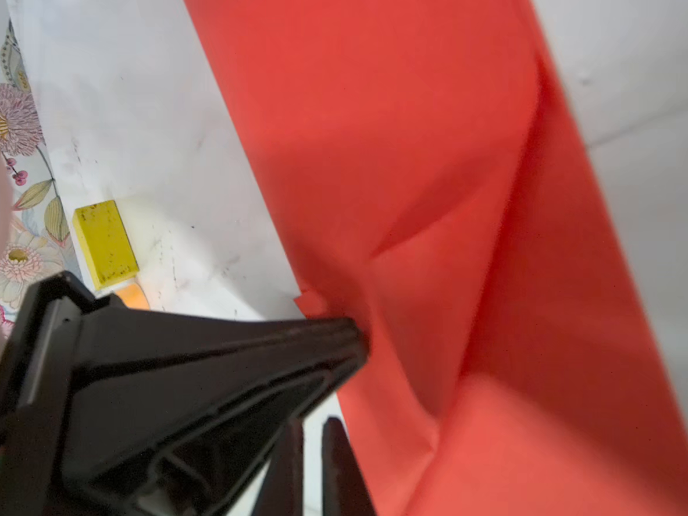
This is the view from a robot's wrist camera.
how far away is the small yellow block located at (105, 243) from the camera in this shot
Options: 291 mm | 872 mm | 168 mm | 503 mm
291 mm
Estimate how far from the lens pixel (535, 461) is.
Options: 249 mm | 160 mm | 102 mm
102 mm
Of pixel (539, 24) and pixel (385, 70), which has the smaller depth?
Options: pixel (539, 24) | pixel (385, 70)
pixel (539, 24)
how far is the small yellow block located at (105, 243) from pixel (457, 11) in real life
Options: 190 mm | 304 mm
304 mm
